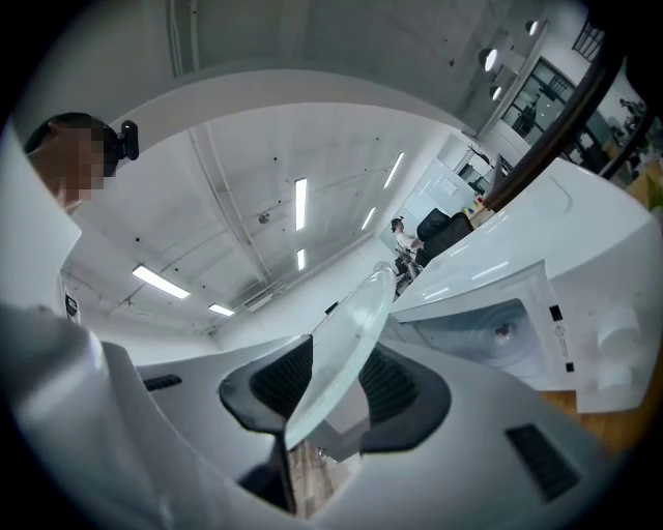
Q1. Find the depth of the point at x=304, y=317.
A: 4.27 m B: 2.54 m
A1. A

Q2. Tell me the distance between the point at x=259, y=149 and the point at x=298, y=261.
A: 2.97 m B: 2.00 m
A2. A

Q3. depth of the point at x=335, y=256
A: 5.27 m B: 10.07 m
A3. A

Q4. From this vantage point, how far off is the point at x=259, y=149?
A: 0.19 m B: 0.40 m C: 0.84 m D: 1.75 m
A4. D

